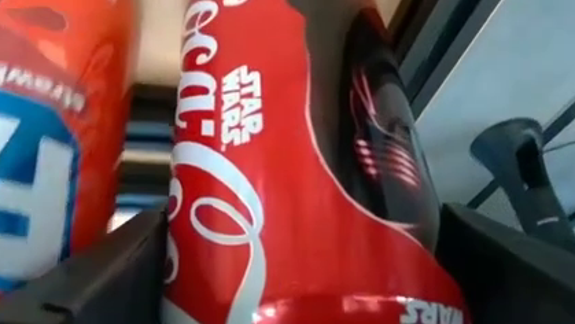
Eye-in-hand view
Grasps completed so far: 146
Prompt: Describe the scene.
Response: A red Coca-Cola drink container with Star Wars branding fills the middle of the view, between dark gripper parts. To its left is an orange-red container with a blue and white label. A black object stands on the right against a pale background.

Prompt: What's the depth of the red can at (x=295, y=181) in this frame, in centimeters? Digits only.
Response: 8.2

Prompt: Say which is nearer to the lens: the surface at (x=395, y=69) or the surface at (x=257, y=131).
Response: surface at (x=257, y=131)

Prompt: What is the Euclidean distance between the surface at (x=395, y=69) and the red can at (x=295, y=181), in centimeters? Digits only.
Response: 4.4

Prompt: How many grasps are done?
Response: 146 grasps

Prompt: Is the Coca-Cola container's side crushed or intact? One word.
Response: Intact

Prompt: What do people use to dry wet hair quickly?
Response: A hair dryer

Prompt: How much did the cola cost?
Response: I can't tell its price from the photo.

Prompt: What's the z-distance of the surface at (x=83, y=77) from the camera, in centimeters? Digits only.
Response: 9.6

